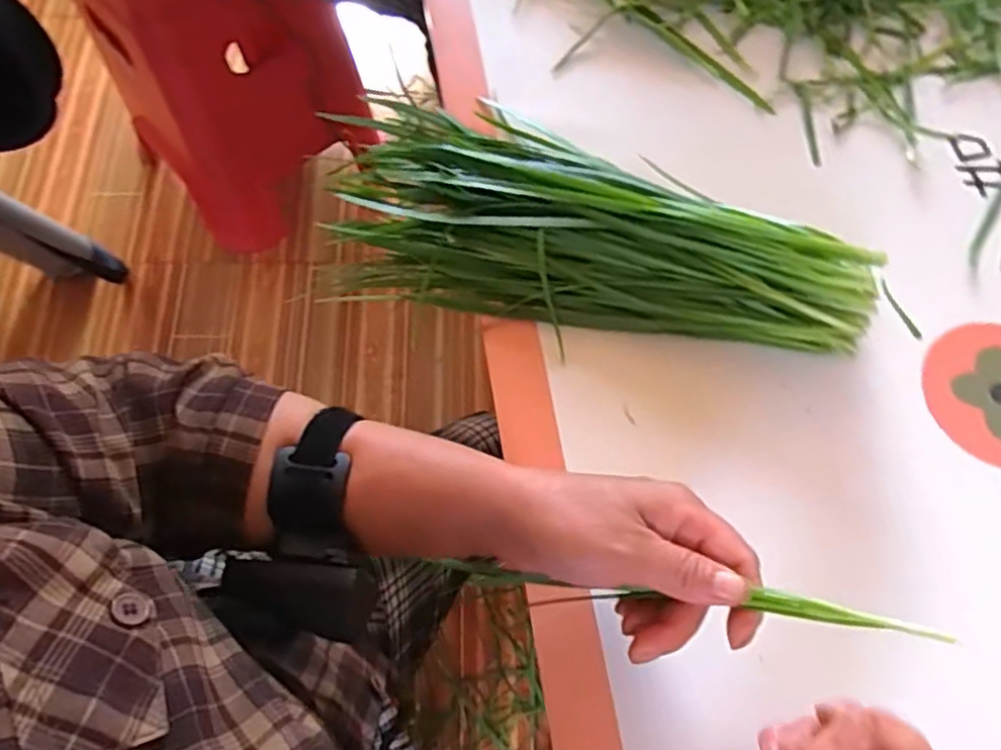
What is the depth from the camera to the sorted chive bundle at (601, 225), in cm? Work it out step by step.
Opposite edges: (331, 185), (879, 296)
Physical span across the line of sight ≈ 34.4 cm
Apparent span = √((879 − 331)² + (296 − 185)²) = 559 px
Focal length ≈ 690 px
Distance from the camera = focal length × physical span / apparent span = 690 × 34.4 / 559 = 42.5 cm
